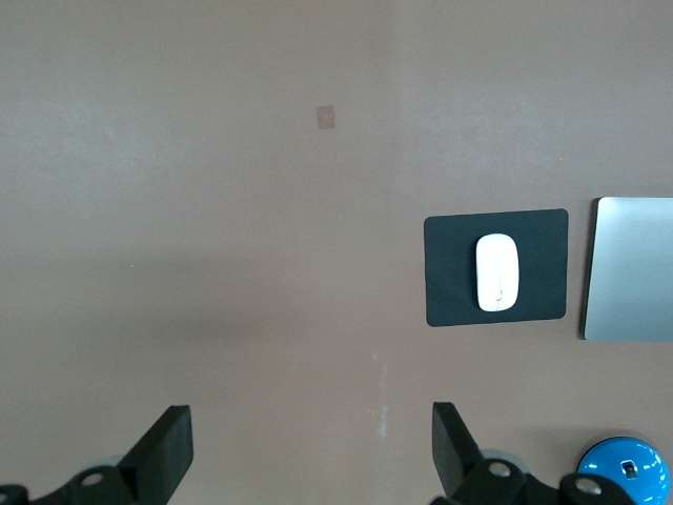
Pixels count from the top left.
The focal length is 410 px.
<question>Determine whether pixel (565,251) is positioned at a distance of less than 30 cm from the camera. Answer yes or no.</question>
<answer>no</answer>
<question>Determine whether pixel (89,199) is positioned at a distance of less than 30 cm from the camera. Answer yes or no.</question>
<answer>no</answer>
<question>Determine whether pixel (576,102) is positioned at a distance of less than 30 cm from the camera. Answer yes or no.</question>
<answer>no</answer>
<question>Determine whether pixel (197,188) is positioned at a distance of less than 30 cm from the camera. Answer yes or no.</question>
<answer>no</answer>
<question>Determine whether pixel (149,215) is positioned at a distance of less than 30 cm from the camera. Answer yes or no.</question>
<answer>no</answer>
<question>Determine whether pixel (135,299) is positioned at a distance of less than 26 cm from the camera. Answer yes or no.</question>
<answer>no</answer>
